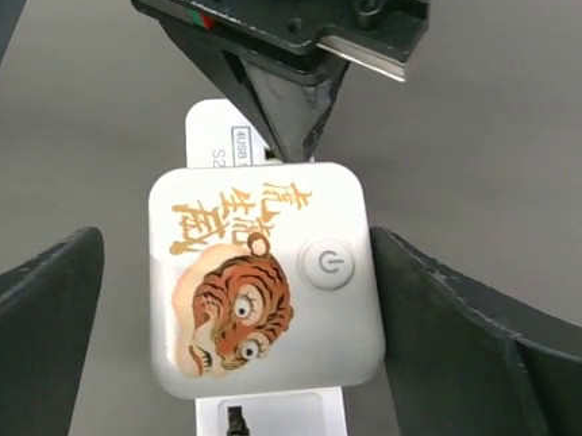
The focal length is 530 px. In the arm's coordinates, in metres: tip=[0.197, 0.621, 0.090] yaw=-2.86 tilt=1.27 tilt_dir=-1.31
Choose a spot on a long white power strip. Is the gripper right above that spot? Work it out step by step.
Long white power strip: pixel (222, 139)
Spot straight below the gripper: (233, 243)
Gap right in the image ≈ -0.003 m
Gap up in the image ≈ 0.051 m
Image right, in the arm's axes = (cos(yaw), sin(yaw)) = (cos(-2.86), sin(-2.86)) = (-0.961, -0.278)
Image up, in the arm's axes = (-sin(yaw), cos(yaw)) = (0.278, -0.961)
Move = gap right × image right + gap up × image up = -0.003 × (-0.961, -0.278) + 0.051 × (0.278, -0.961) = (0.017, -0.048) m
Target = tip + move = (0.197, 0.621) + (0.017, -0.048) = (0.214, 0.573) m
Distance to move = √(0.017² + (-0.048)²) = 0.051 m
Lined up (within 0.02 m)? 0.051 ≥ 0.02, so no
